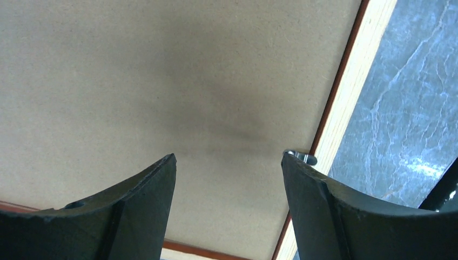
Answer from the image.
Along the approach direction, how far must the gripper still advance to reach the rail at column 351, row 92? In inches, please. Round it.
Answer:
1 in.
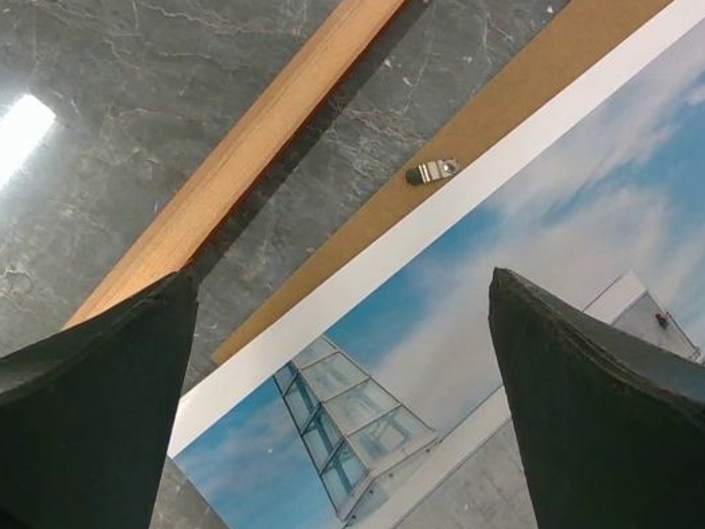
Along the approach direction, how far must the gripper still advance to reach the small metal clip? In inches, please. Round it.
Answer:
3 in.
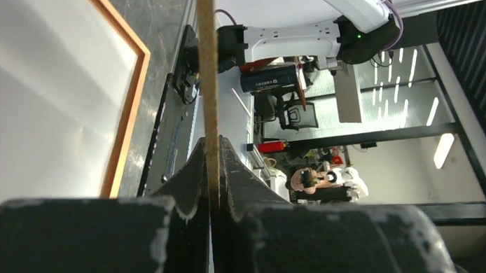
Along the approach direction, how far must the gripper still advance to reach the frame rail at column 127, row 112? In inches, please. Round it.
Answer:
8 in.
